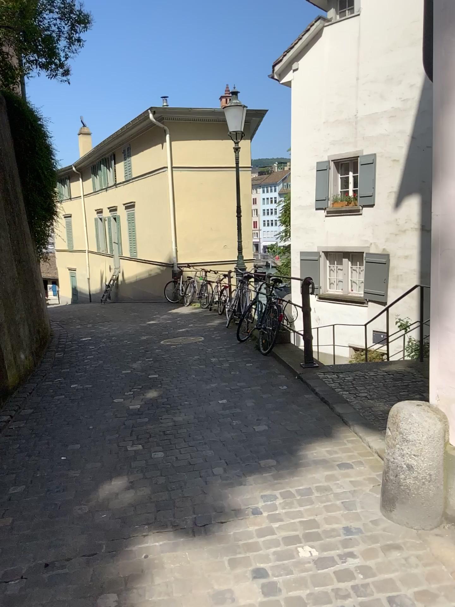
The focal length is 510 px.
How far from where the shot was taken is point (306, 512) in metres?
2.55

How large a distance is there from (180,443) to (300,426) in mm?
891

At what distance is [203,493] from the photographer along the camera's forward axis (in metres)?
2.83

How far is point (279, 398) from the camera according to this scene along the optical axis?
448cm

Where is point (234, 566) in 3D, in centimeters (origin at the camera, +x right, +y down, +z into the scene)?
(3, 113, 216)

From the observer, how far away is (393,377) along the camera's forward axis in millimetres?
4551

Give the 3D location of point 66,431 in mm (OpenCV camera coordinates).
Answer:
(-1297, 1038, 4051)

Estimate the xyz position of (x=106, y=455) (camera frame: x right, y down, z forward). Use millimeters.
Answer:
(-840, 1058, 3490)

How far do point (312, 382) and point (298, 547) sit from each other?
2.64 meters

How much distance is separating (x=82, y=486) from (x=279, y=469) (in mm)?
1190

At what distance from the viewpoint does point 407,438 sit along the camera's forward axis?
2.33 metres

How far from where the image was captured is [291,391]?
4668mm

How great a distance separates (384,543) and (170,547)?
0.97 meters

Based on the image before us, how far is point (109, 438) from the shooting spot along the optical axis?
381cm

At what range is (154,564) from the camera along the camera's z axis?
2.24 meters

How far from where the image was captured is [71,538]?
98.4 inches
